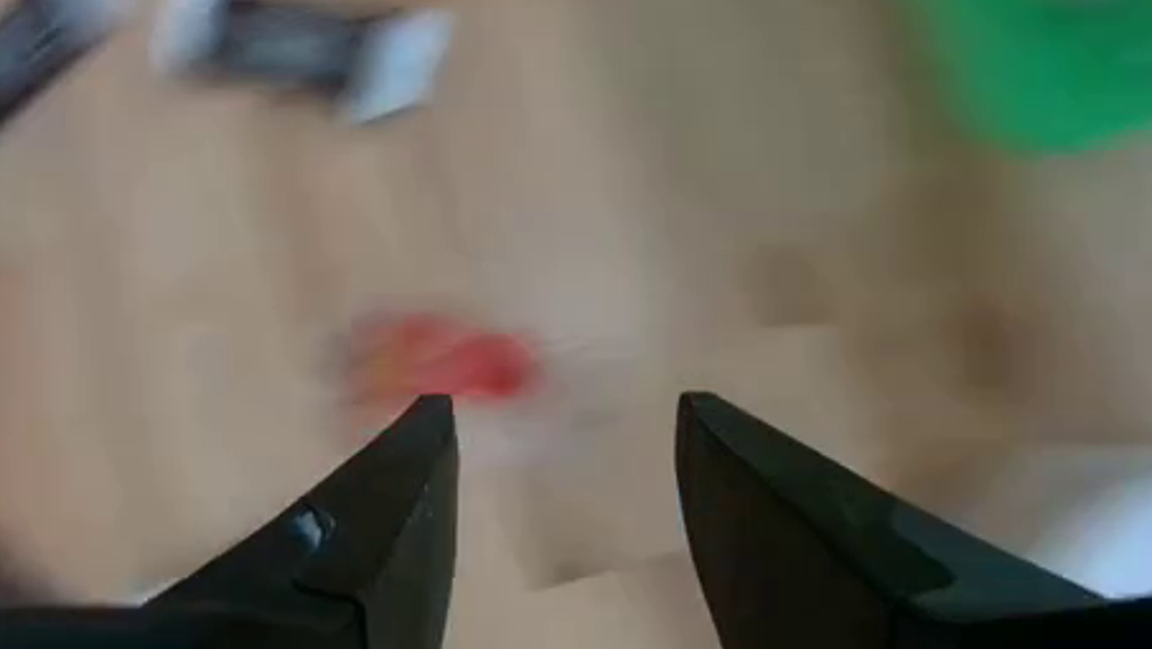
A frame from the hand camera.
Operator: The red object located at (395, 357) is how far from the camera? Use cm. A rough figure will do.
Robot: 23 cm
